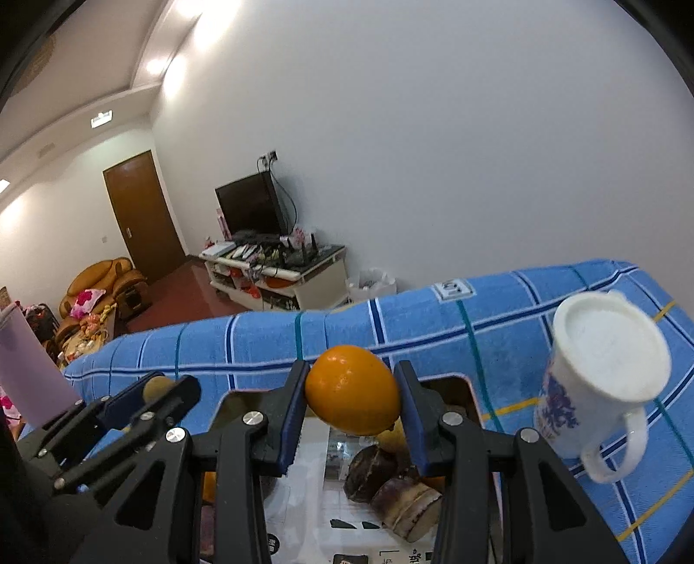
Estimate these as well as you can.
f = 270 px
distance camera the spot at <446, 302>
234 millimetres from the camera.
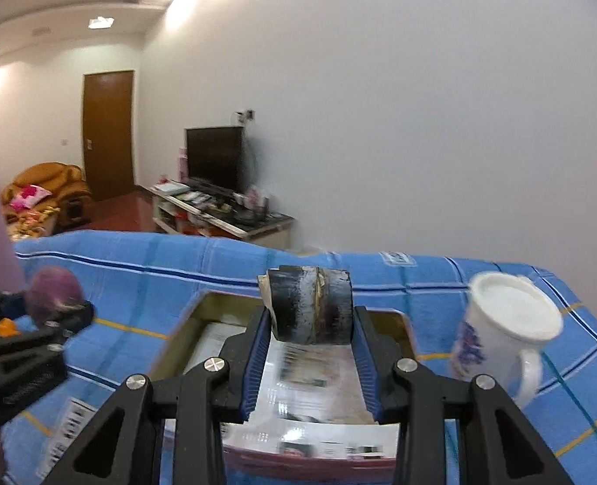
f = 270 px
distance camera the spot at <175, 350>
203 millimetres from the camera.
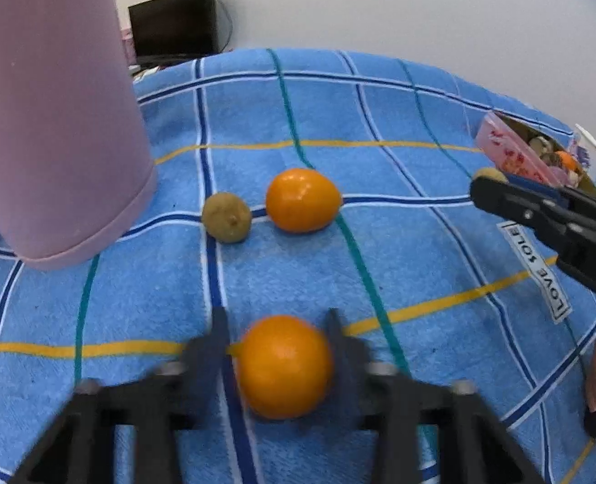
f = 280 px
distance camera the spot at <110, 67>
104 millimetres from the camera.
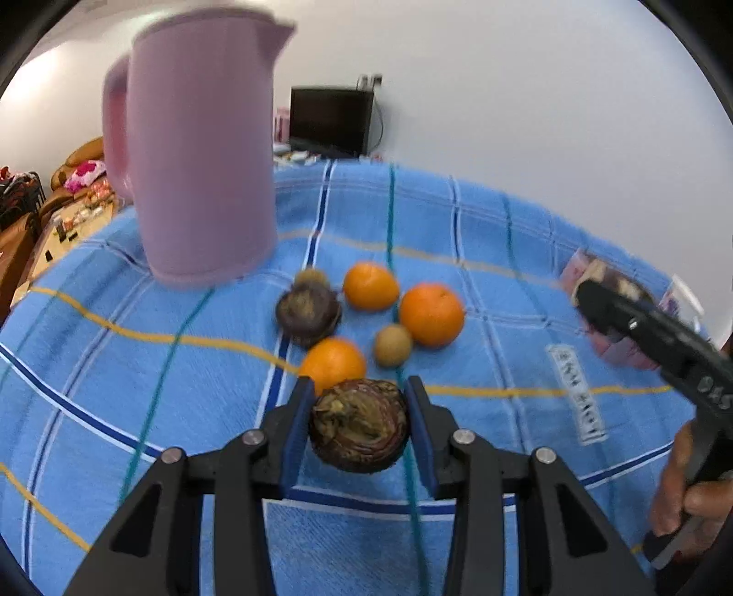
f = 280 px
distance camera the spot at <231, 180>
176 millimetres from the camera.
